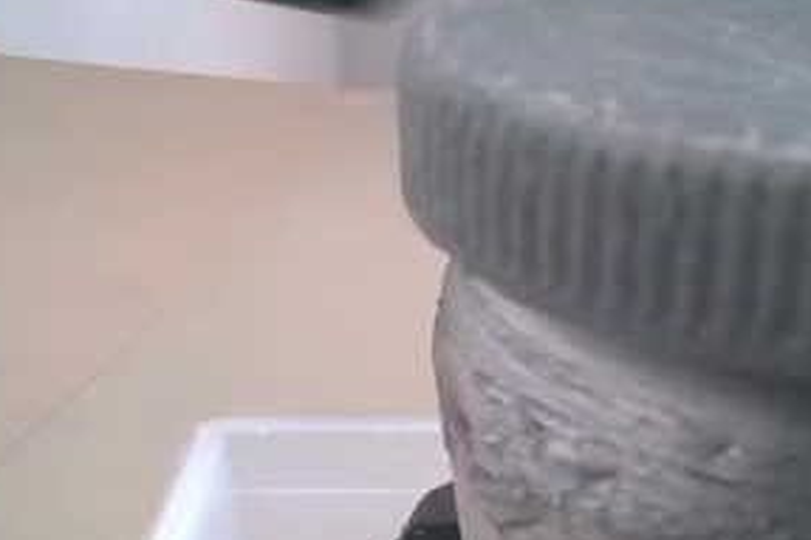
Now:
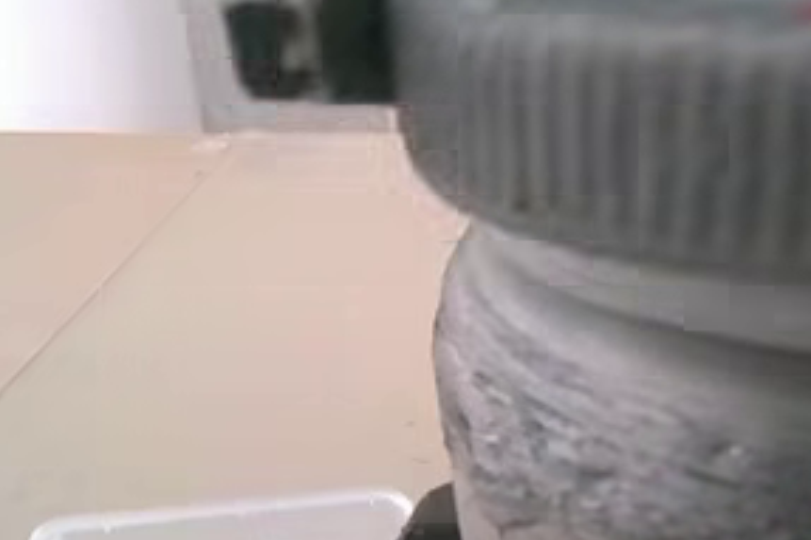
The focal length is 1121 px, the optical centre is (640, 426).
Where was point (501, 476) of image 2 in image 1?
on the gripper
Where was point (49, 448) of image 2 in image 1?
[203, 360]
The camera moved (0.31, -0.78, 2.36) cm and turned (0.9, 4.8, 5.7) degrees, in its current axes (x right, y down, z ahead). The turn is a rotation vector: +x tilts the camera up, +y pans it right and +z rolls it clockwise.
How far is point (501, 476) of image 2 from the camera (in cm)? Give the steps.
In image 1: it moves with the camera, so can't triangulate
Depth by eye ≈ 5.8 cm
